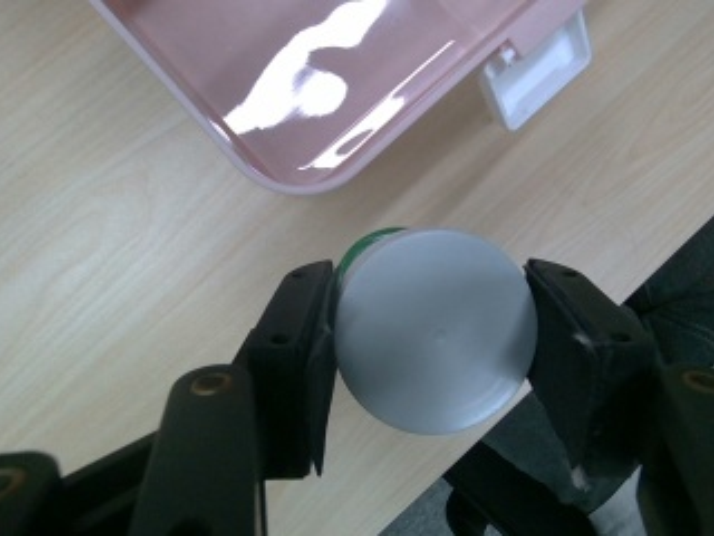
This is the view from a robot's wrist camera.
<question>Range to point (322, 255)? Reply in plain English.</question>
<answer>28 cm from the camera.</answer>
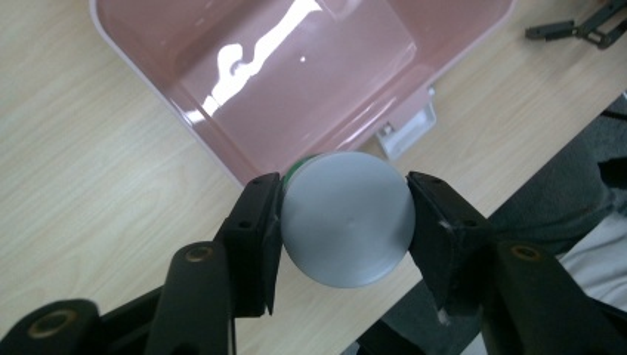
<question>Range to the grey cap @ (345, 218)? Reply in plain English.</question>
<answer>9 cm from the camera.</answer>
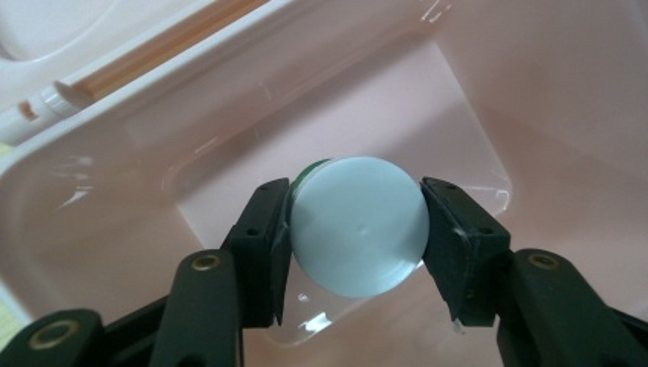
<question>Range to the pale blue round cap @ (359, 225)? Reply in plain English.</question>
<answer>8 cm from the camera.</answer>
